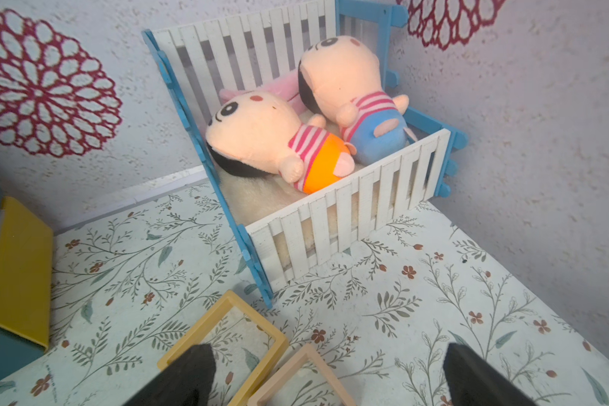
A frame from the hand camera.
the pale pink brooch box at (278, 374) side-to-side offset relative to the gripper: Left 4.7 centimeters.
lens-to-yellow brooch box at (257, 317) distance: 26.3 centimeters.
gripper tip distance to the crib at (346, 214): 20.5 centimeters.
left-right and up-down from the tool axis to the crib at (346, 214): Right 1.8 centimeters, down 4.0 centimeters.
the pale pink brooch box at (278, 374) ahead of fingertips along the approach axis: 8.2 centimeters.
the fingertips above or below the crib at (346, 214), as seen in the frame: Below.
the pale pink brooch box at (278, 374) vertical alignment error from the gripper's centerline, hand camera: Down 13.4 centimeters.
